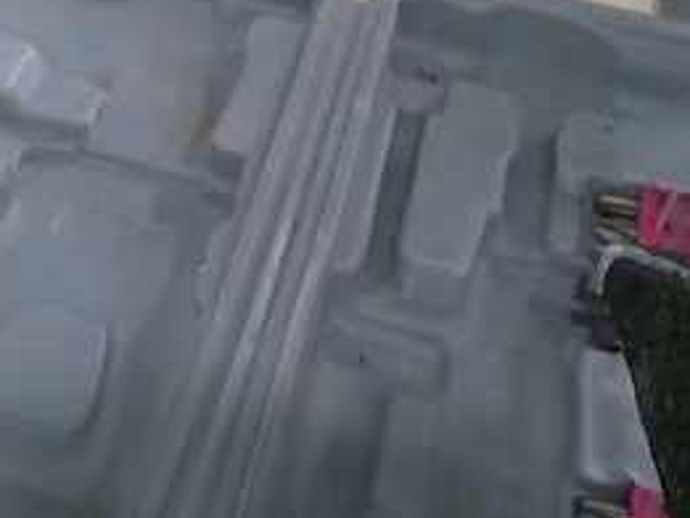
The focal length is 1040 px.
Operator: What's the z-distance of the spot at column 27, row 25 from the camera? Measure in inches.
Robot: 10.4 in.
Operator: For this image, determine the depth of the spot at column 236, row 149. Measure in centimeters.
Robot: 23.6 cm.
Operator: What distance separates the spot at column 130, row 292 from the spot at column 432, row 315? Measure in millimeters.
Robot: 63 mm.
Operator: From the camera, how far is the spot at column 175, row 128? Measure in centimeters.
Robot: 24.4 cm.
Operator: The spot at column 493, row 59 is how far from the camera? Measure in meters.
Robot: 0.281 m.
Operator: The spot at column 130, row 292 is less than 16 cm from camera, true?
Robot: No.
